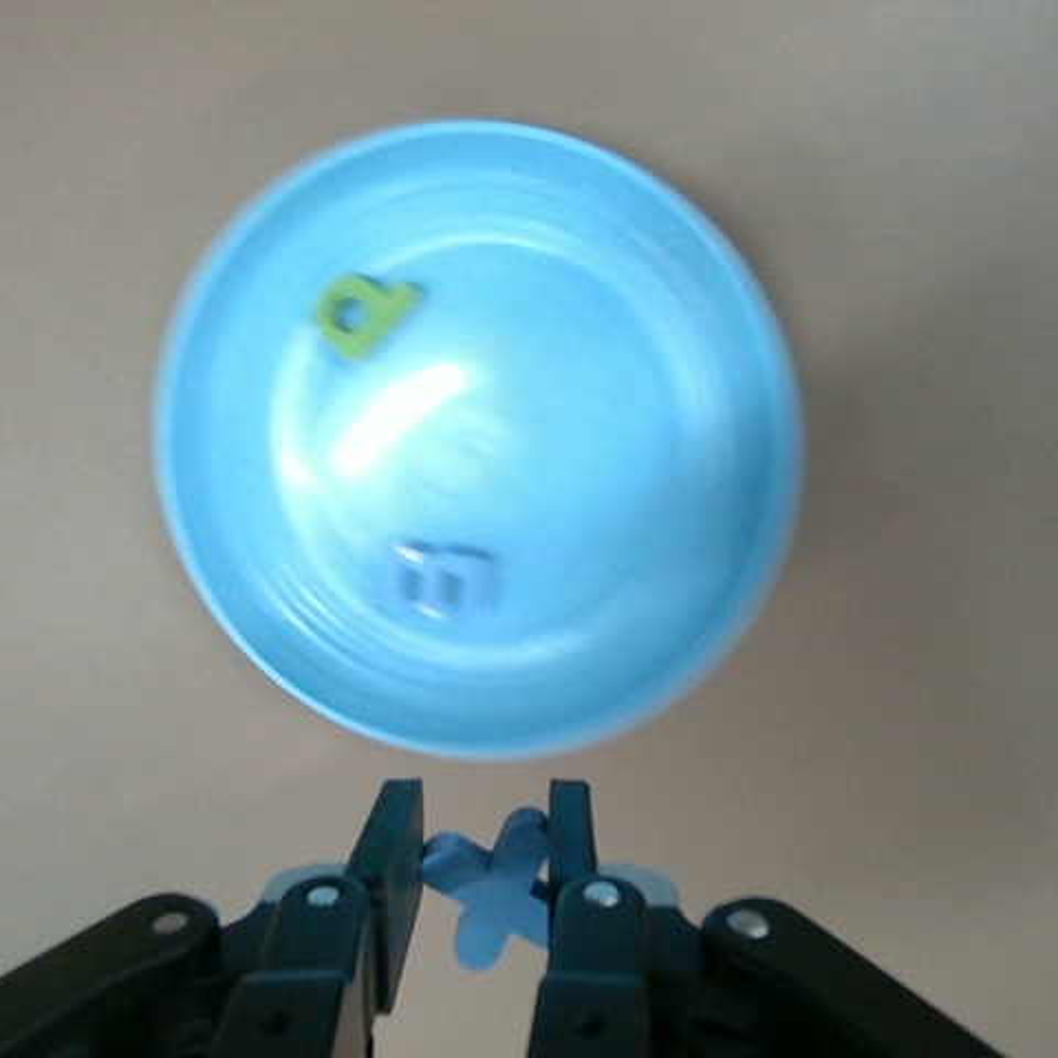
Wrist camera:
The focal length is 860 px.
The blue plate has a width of 0.20 meters.
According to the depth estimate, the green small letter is 0.28 meters from the camera.
